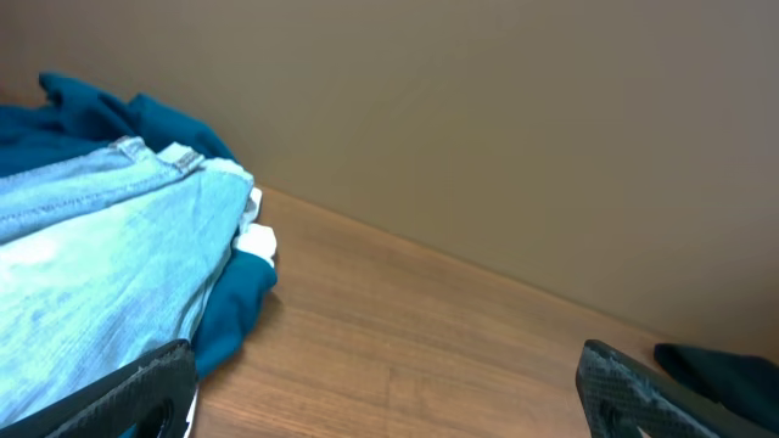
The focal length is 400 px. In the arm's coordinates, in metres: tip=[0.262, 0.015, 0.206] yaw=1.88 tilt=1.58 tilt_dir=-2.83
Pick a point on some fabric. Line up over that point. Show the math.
Fabric: pixel (71, 187)
Where the gripper would land: below the picture
Offset right in the picture ~ -0.263 m
Offset up in the picture ~ 0.284 m
Picture right, in the arm's axes = (cos(yaw), sin(yaw)) = (cos(1.88), sin(1.88)) = (-0.304, 0.953)
Picture up, in the arm's axes = (-sin(yaw), cos(yaw)) = (-0.953, -0.304)
Move = offset right * picture right + offset up * picture up = -0.263 * (-0.304, 0.953) + 0.284 * (-0.953, -0.304) = (-0.191, -0.337) m
Target = tip + move = (0.262, 0.015) + (-0.191, -0.337) = (0.071, -0.322) m
Length of the move = sqrt((-0.191)**2 + (-0.337)**2) = 0.387 m
Already lined up (within 0.02 m)? 0.387 >= 0.02, so no
